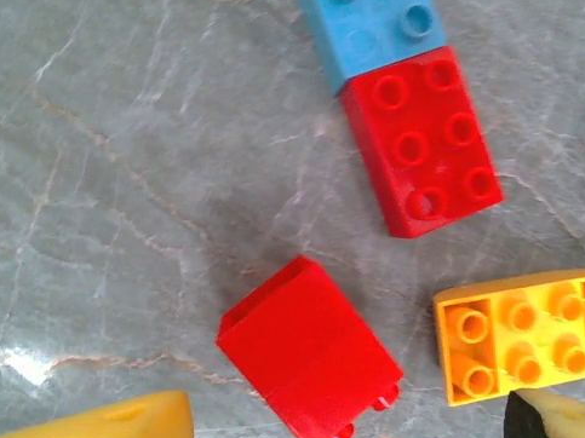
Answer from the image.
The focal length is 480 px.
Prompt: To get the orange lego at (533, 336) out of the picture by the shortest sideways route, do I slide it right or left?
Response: right

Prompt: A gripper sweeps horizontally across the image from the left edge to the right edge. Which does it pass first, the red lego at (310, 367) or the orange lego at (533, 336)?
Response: the red lego

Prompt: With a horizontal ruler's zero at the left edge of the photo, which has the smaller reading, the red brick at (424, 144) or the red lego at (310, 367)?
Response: the red lego

